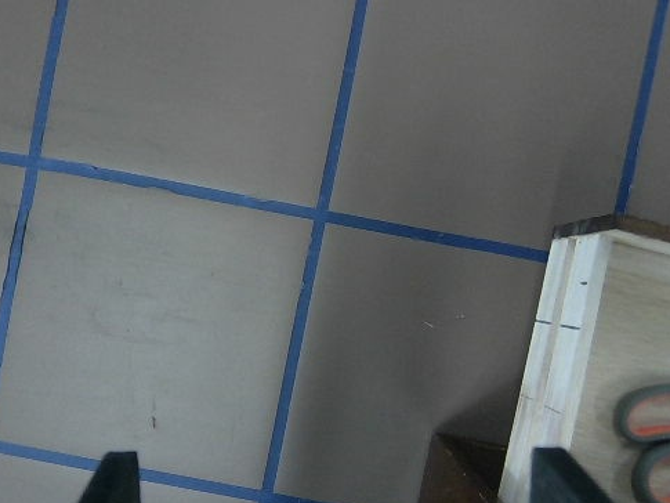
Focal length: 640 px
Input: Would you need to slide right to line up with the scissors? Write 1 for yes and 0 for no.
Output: 1
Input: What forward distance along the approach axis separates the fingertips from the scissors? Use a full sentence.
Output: Along the gripper's pointing direction, the scissors lie ahead of the fingertips by 9.4 inches.
